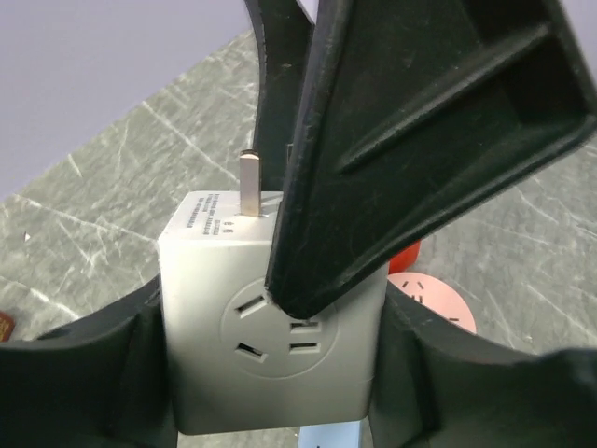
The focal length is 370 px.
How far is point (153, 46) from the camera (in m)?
0.597
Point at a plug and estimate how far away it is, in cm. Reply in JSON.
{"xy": [252, 368], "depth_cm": 9.6}
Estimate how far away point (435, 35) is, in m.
0.076
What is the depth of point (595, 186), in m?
0.418
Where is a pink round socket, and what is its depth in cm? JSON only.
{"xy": [430, 291], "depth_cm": 32.6}
